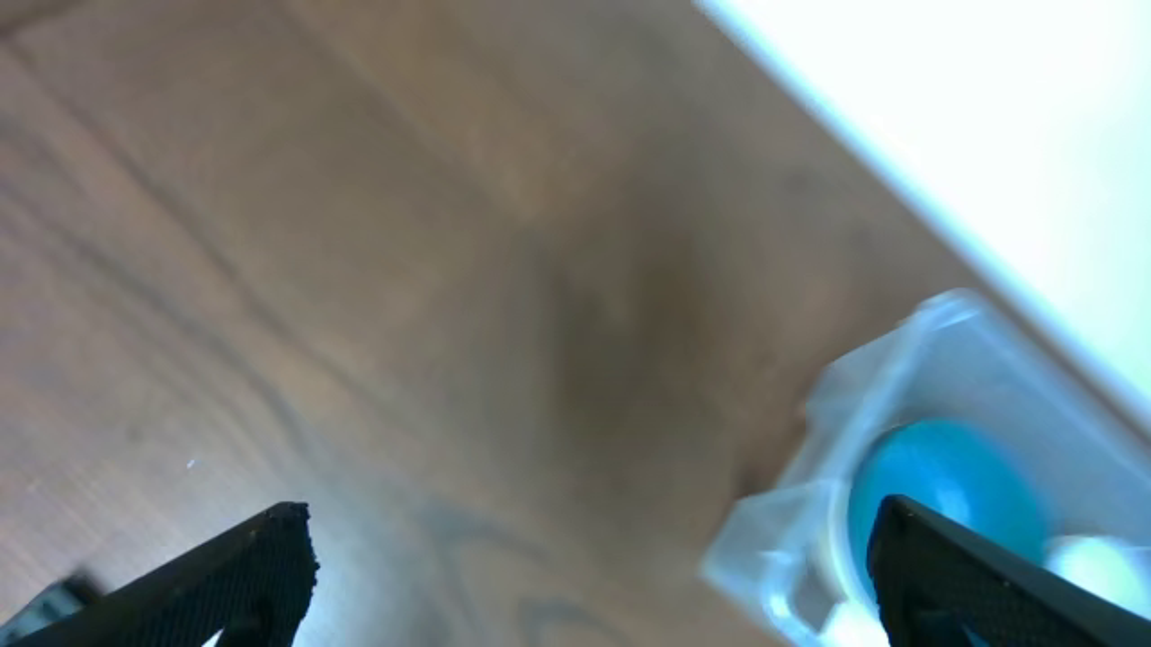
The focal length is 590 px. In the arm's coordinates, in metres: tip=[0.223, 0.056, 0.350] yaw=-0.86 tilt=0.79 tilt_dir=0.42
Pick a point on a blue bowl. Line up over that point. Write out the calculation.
Blue bowl: at (932, 460)
Where the gripper would land: (442, 508)
Error right in the image ≈ 0.355 m
Error up in the image ≈ 0.035 m
Image right, in the arm's axes = (cos(yaw), sin(yaw)) = (cos(-0.86), sin(-0.86)) = (0.652, -0.758)
Image up, in the arm's axes = (-sin(yaw), cos(yaw)) = (0.758, 0.652)
Move = error right × image right + error up × image up = 0.355 × (0.652, -0.758) + 0.035 × (0.758, 0.652) = (0.258, -0.246) m
Target = tip + move = (0.223, 0.056) + (0.258, -0.246) = (0.481, -0.190) m
Distance to move = √(0.258² + (-0.246)²) = 0.356 m
Already lined up (within 0.02 m)? 0.356 ≥ 0.02, so no
